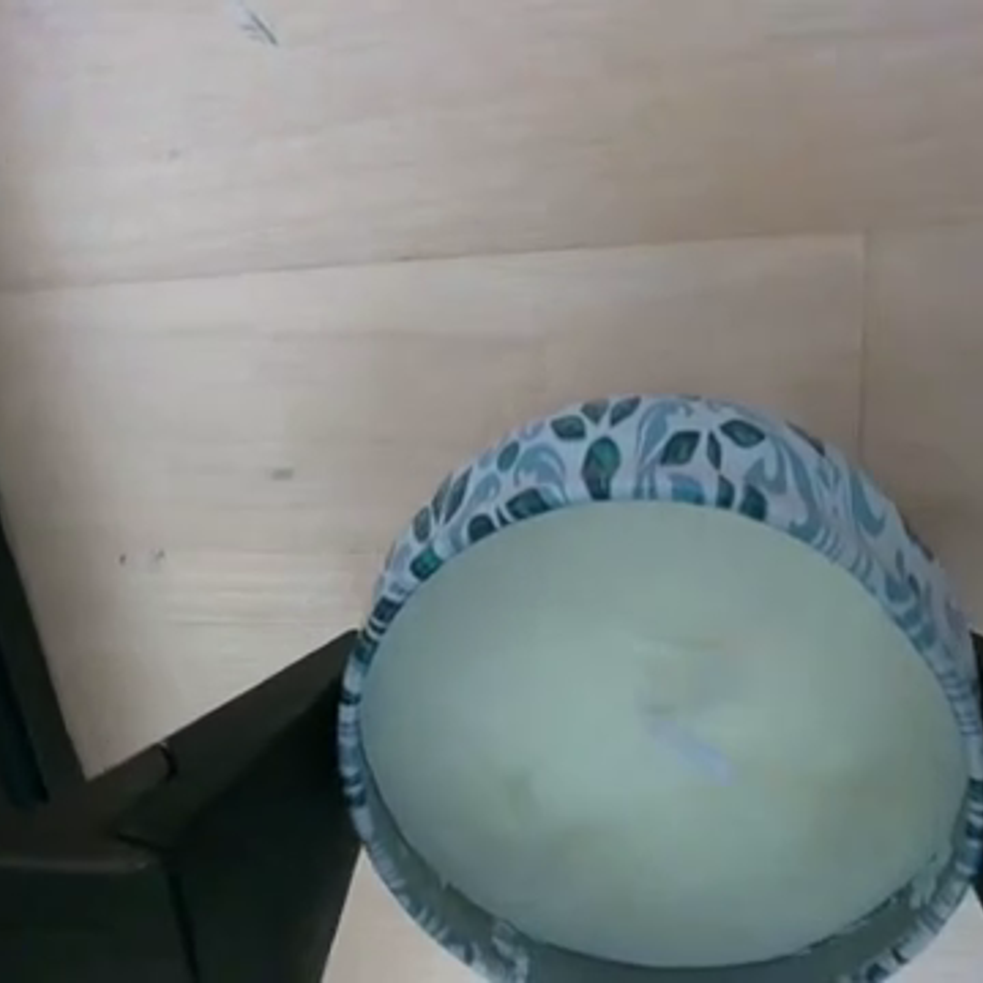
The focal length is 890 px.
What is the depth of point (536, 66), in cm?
8.1
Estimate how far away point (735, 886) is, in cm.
8.8
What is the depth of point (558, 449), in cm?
7.9
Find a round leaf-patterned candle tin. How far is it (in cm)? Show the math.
Pixel: (662, 694)
Opposite edges: (342, 689), (976, 689)
Size in pixels = 976 - 342 = 634 px
Actual size ≈ 5.8 cm
Distance from the camera = focal length * actual size / size in pixels = 890 * 5.8 / 634 = 8.1 cm
